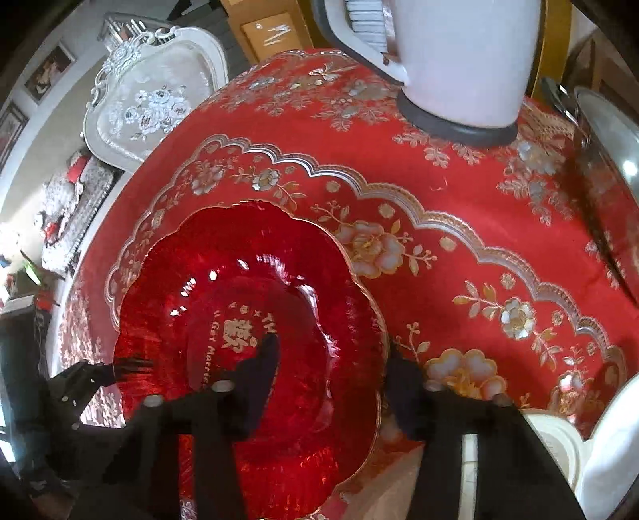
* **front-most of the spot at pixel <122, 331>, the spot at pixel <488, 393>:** The spot at pixel <488, 393>.
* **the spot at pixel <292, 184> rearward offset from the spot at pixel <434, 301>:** 5.9 centimetres.
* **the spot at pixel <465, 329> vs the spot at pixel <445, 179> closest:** The spot at pixel <465, 329>.
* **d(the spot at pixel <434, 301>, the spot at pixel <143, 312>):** 21.9 centimetres.
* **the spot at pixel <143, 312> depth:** 16.0 centimetres.
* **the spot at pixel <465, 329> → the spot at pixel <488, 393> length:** 4.6 centimetres.
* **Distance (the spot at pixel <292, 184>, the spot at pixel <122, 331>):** 19.3 centimetres.
